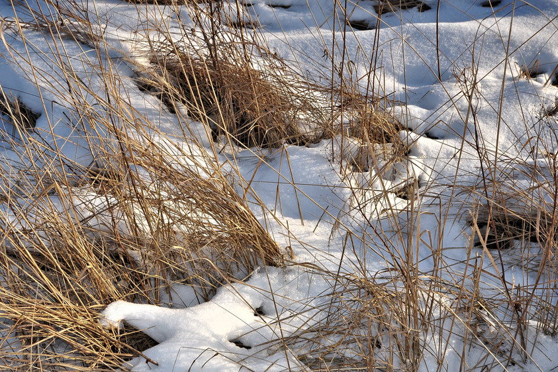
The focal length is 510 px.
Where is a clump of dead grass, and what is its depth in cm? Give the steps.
Pixel: (237, 85)
Edge pixels: (145, 42), (332, 133)
Span in pixels = sqrt((332 - 145)^2 + (133 - 42)^2) = 208 px
True span ≈ 70.0 cm
Depth = focal length * true span / span in pixels = 510 * 70.0 / 208 = 171.6 cm
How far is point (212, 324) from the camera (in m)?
1.21
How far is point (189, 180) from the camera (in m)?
1.26
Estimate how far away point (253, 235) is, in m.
1.30
